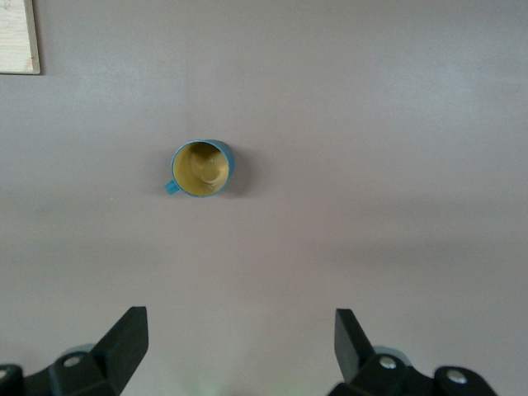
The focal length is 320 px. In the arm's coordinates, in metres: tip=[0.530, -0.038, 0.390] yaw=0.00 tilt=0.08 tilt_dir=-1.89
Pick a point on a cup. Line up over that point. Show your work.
Cup: pixel (202, 165)
Spot straight below the gripper: (263, 190)
Error right in the image ≈ -0.101 m
Error up in the image ≈ 0.043 m
Image right, in the arm's axes = (cos(yaw), sin(yaw)) = (cos(0.00), sin(0.00)) = (1.000, 0.000)
Image up, in the arm's axes = (-sin(yaw), cos(yaw)) = (0.000, 1.000)
Move = error right * image right + error up * image up = -0.101 * (1.000, 0.000) + 0.043 * (0.000, 1.000) = (-0.101, 0.043) m
Target = tip + move = (0.530, -0.038) + (-0.101, 0.043) = (0.429, 0.005) m
Distance to move = sqrt((-0.101)^2 + 0.043^2) = 0.110 m
Lined up before the move (within 0.02 m)? 0.110 >= 0.02, so no
